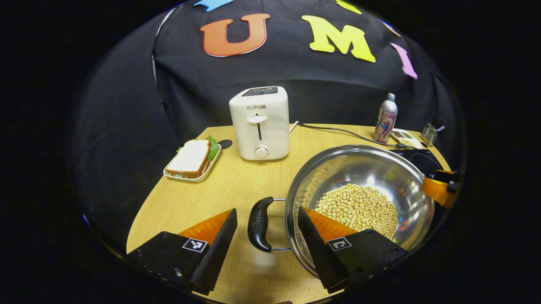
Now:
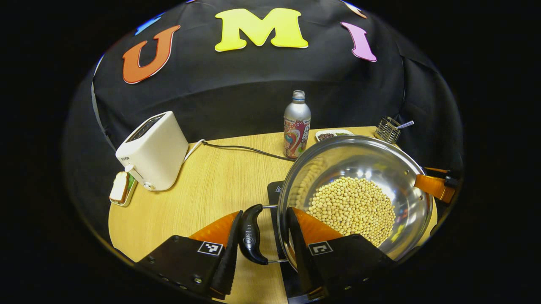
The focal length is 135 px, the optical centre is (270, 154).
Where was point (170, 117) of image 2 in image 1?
[284, 90]
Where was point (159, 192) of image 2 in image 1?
[268, 162]
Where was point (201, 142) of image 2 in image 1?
[296, 123]
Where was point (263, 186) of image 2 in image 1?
hidden
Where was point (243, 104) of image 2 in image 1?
[329, 98]
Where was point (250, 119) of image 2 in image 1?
[332, 113]
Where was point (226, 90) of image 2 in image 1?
[317, 83]
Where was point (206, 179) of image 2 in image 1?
hidden
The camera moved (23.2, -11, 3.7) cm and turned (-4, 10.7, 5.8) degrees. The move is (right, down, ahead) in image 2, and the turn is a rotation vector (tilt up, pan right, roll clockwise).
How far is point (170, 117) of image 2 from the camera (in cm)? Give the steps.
In image 1: (284, 90)
Lens distortion: too large to triangulate
Depth ≈ 29.8 cm
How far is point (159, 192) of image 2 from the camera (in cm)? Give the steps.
In image 1: (268, 162)
Lens distortion: too large to triangulate
Depth ≈ 25.2 cm
